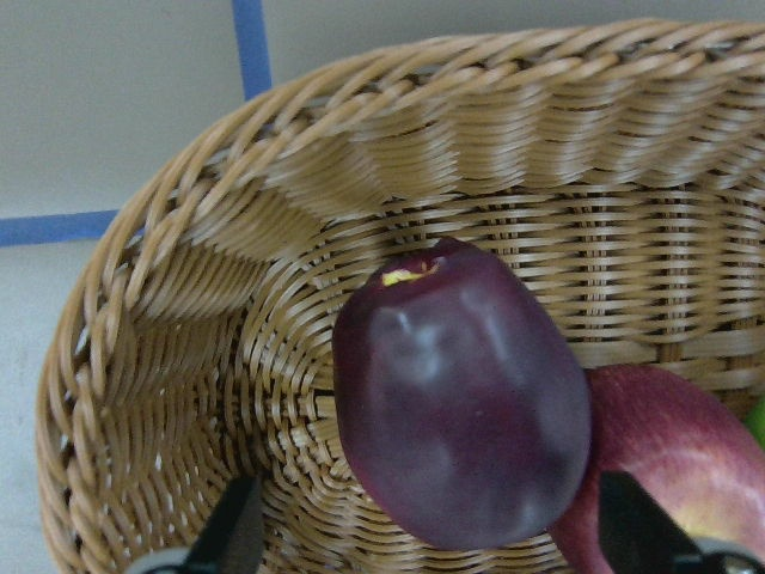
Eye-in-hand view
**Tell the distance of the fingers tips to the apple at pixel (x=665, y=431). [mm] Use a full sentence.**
The straight-line distance between the gripper tips and the apple at pixel (x=665, y=431) is 78 millimeters.

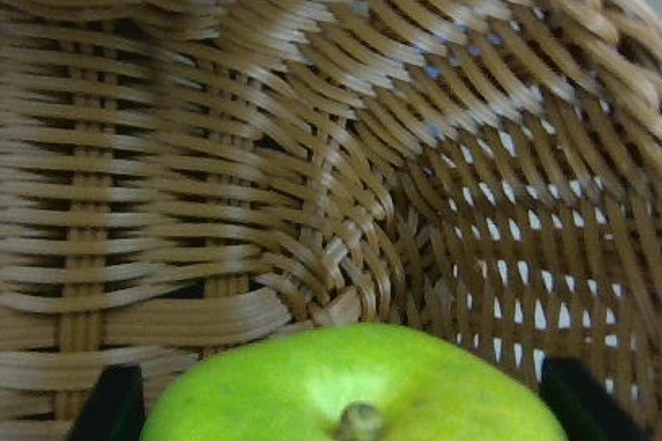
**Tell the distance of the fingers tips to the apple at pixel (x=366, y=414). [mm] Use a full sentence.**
The straight-line distance between the gripper tips and the apple at pixel (x=366, y=414) is 34 millimeters.

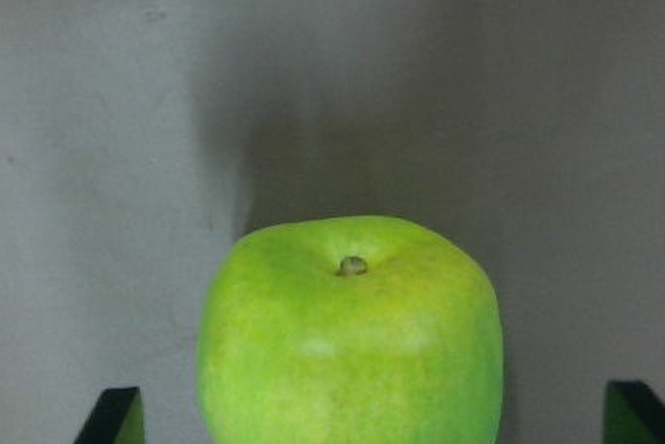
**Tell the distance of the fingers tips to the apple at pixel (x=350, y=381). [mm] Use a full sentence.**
The straight-line distance between the gripper tips and the apple at pixel (x=350, y=381) is 13 millimeters.

